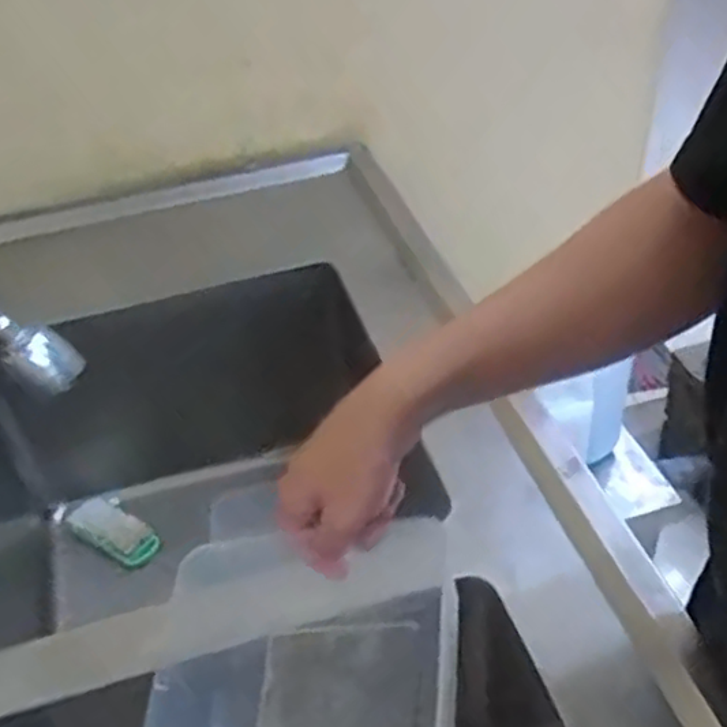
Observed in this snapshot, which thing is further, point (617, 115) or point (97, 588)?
point (617, 115)

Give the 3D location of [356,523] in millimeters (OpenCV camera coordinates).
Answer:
(-4, 97, 493)

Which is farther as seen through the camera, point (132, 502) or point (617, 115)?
point (617, 115)

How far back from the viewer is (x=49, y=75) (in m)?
1.120

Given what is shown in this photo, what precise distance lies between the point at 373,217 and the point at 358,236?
0.036m

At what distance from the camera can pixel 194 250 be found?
117.4 cm

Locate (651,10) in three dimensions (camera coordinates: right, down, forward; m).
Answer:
(0.408, -0.493, 1.233)

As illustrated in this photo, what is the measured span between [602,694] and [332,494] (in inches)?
9.67

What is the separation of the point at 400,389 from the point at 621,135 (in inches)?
38.46

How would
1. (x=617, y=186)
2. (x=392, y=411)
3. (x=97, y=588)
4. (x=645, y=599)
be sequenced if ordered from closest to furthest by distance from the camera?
(x=392, y=411)
(x=645, y=599)
(x=97, y=588)
(x=617, y=186)

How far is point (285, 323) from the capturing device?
1062 millimetres

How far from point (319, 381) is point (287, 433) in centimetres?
8.7

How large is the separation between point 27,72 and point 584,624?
0.921 m

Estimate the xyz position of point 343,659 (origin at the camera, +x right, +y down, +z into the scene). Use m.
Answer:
(-0.014, 0.201, 0.543)

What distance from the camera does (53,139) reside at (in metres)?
1.214

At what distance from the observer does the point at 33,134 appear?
1174mm

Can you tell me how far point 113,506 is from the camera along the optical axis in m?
1.127

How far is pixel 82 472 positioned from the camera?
113.7 cm

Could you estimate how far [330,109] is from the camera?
1.232 m

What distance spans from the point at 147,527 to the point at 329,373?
0.318m

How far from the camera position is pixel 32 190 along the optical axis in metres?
1.238

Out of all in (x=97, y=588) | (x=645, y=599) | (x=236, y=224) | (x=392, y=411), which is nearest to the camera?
(x=392, y=411)

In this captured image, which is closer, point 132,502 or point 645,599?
point 645,599
